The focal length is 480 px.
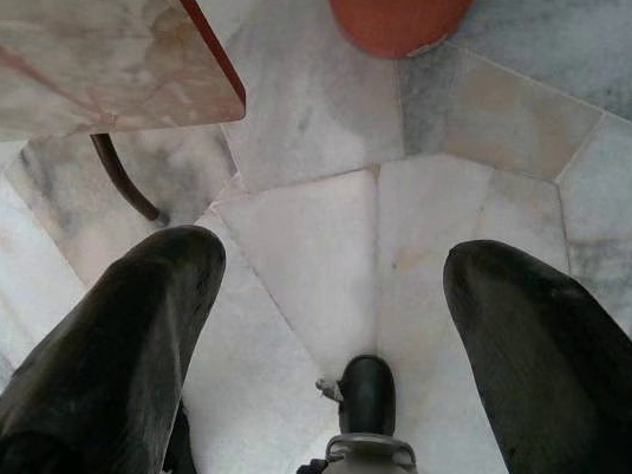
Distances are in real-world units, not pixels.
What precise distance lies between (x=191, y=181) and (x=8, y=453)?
0.641 metres

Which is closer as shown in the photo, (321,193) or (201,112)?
(201,112)

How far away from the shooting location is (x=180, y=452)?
0.643 m

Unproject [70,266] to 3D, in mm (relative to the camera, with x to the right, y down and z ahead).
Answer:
(-375, 45, 704)

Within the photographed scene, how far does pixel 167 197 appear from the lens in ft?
2.287

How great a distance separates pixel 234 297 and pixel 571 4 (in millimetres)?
635

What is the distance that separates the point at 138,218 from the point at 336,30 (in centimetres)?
40.9

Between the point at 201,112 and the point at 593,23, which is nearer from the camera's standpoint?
the point at 201,112

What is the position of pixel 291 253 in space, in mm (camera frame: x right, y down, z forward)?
(-35, 23, 669)

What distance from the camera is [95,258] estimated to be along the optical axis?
27.56 inches

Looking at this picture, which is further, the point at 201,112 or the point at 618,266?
the point at 618,266

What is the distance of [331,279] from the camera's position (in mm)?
658

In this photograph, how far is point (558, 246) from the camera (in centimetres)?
63.6

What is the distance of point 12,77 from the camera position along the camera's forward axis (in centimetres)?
33.1

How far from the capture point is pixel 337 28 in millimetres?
694

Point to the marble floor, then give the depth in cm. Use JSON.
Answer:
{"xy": [486, 122], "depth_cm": 66.0}

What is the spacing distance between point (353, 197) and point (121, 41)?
42.2cm

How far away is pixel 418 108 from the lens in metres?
0.671
